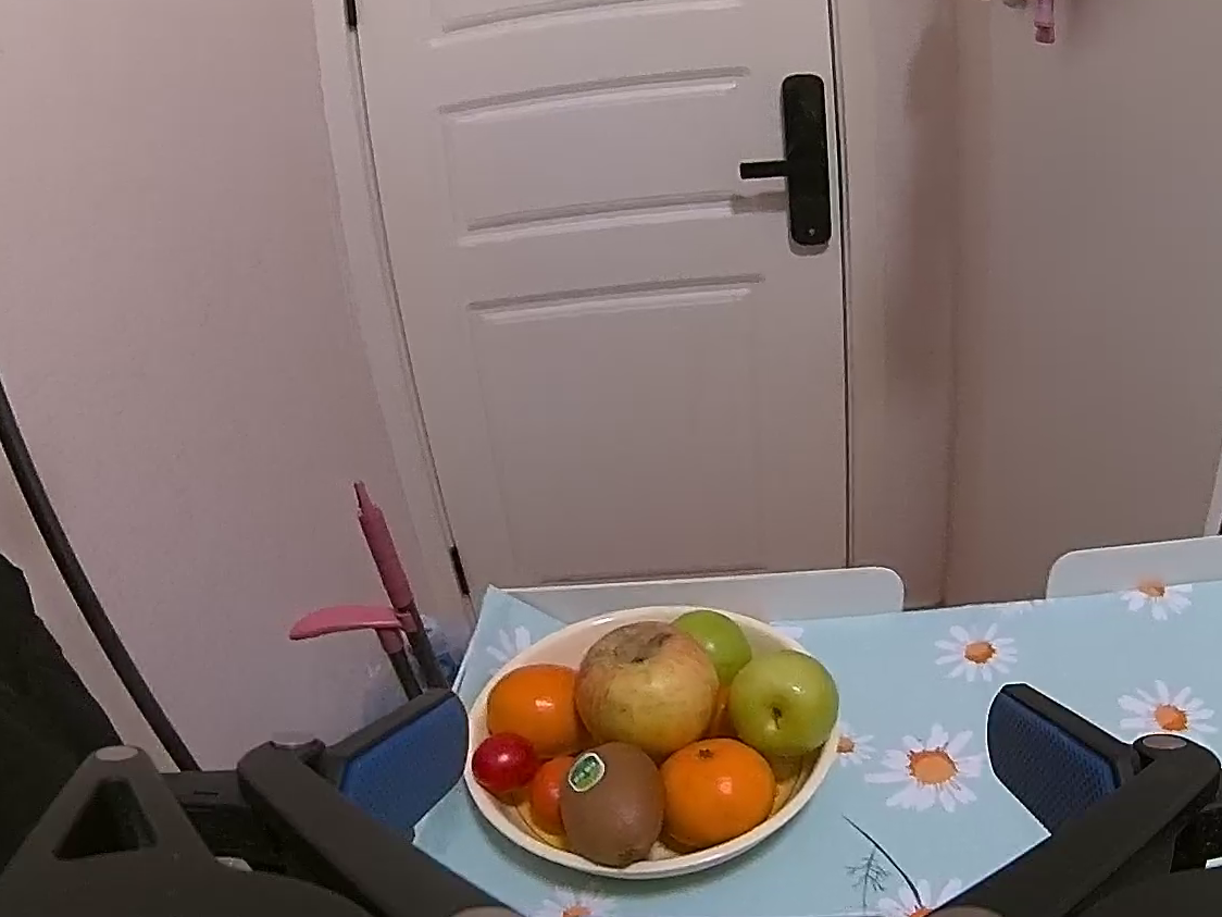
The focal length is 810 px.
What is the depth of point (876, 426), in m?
1.406
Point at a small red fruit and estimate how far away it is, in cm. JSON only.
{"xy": [504, 761], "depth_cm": 37.5}
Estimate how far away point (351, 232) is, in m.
1.201
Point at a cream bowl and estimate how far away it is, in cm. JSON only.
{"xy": [788, 795], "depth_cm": 38.4}
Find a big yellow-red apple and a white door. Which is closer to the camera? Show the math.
Big yellow-red apple: pixel (646, 685), depth ≈ 37.2 cm
White door: pixel (619, 194), depth ≈ 120.9 cm
Comparison: 37.2 < 120.9
Closer: big yellow-red apple
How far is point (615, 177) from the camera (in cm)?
119.6
